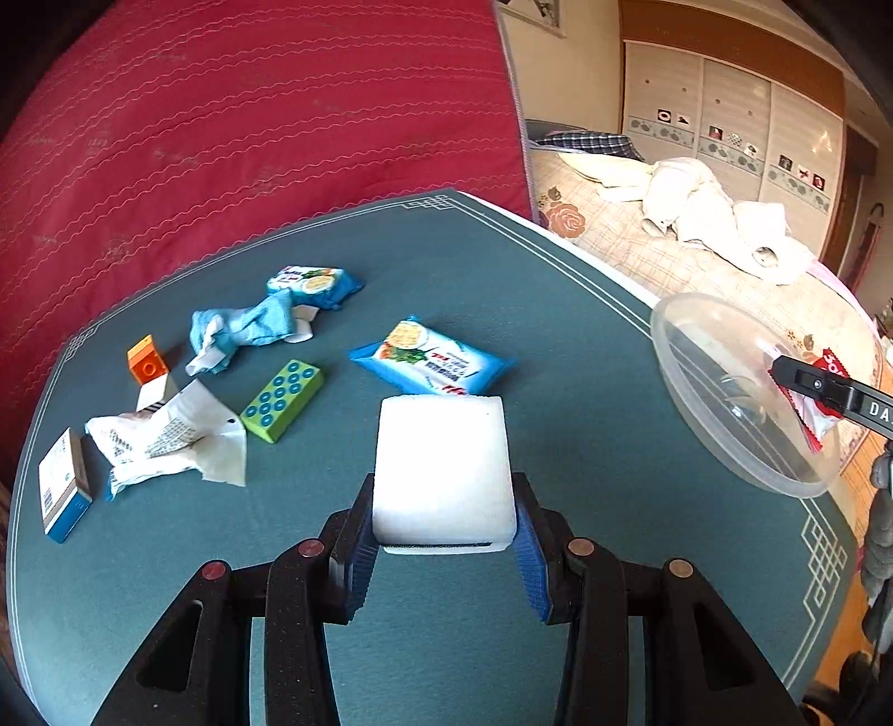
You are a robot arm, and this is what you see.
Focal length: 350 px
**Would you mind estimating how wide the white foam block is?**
About 4.3 cm across.

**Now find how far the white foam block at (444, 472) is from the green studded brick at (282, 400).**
Somewhere around 15.1 cm.

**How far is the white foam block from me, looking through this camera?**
The camera is 10.5 cm from the white foam block.

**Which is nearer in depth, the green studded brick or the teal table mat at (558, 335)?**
The green studded brick is nearer the lens.

